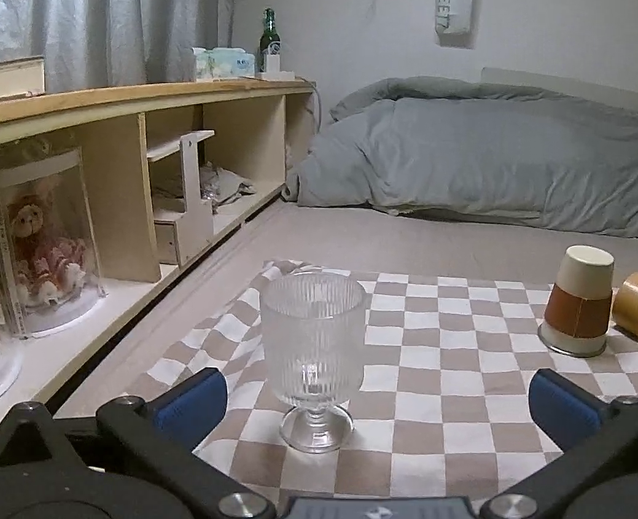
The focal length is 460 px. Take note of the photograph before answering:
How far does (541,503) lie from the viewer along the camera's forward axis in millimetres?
57

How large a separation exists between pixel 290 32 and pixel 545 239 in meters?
1.080

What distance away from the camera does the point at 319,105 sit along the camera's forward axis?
1416mm

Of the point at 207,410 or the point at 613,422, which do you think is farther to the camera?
the point at 207,410

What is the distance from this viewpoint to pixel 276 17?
143.5cm

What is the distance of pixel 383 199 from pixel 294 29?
0.748 m

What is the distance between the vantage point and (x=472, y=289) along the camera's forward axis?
57.6 centimetres

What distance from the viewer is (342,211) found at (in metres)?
1.131

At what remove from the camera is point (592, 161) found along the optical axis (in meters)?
1.084

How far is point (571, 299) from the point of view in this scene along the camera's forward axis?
1.375ft

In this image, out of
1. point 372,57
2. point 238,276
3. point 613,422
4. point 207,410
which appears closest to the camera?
point 613,422

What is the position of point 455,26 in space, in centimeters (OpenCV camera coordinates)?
(40.7, -73.6, 126.2)

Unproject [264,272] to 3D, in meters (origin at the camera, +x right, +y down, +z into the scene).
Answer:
(-0.082, 0.019, 0.687)

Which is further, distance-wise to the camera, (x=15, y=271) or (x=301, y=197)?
(x=301, y=197)

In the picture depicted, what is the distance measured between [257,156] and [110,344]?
0.825m

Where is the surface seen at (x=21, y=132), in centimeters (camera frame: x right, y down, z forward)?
(-29.3, -12.1, 36.4)

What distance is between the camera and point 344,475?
12.11 inches

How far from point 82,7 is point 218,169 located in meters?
0.512

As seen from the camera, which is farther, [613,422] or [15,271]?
[15,271]

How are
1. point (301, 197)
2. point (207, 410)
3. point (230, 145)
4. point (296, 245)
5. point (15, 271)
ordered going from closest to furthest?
1. point (207, 410)
2. point (15, 271)
3. point (296, 245)
4. point (301, 197)
5. point (230, 145)

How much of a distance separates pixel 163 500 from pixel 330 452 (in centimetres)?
28.8

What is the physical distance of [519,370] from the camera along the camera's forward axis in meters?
0.408

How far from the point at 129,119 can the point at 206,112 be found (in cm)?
72.4
